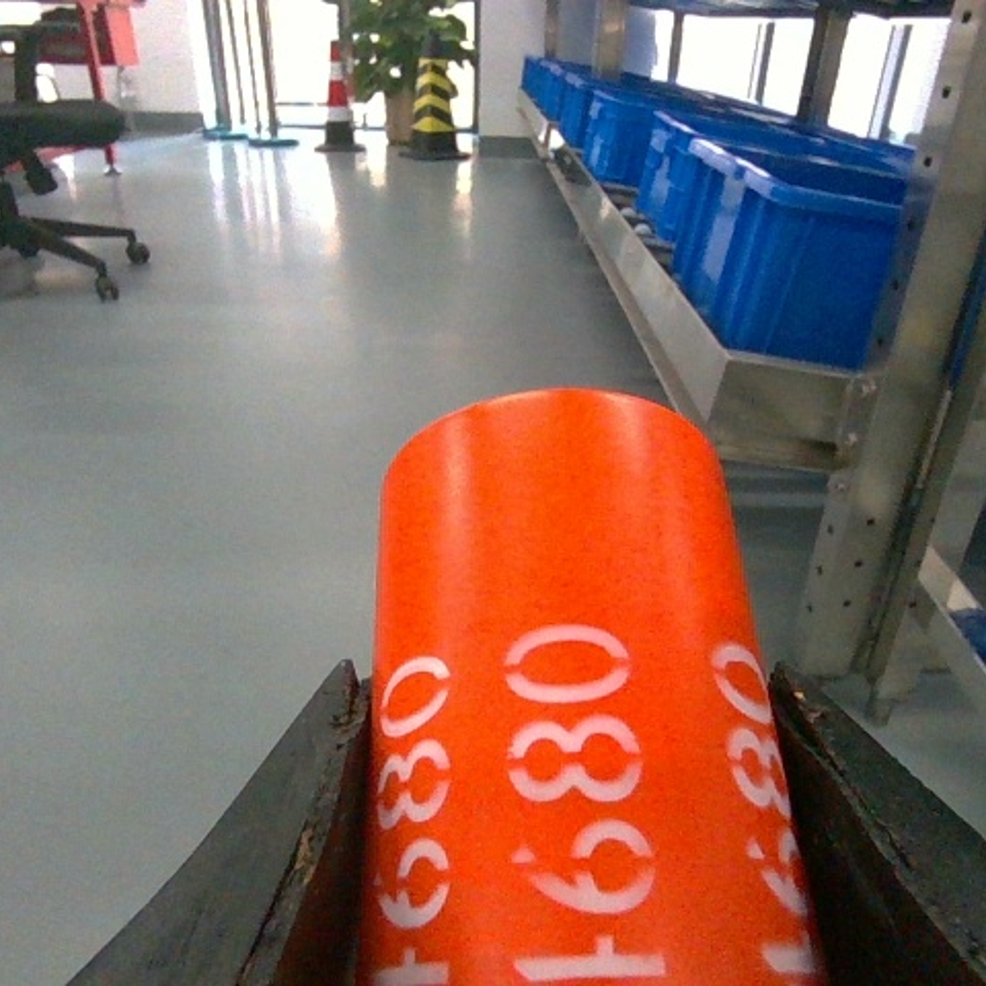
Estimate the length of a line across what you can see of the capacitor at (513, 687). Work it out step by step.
Actual span: about 3.8 cm
Edges: (372, 687), (765, 687)
Span in the image = 765 - 372 = 393 px
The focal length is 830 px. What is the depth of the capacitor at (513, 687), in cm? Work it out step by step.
Depth = focal length * actual span / span in the image = 830 * 3.8 / 393 = 8.0 cm
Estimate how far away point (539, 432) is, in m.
0.092
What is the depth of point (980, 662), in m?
0.685
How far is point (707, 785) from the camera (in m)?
0.072
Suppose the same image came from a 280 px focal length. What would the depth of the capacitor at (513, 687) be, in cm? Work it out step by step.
Depth = focal length * actual span / span in the image = 280 * 3.8 / 393 = 2.7 cm
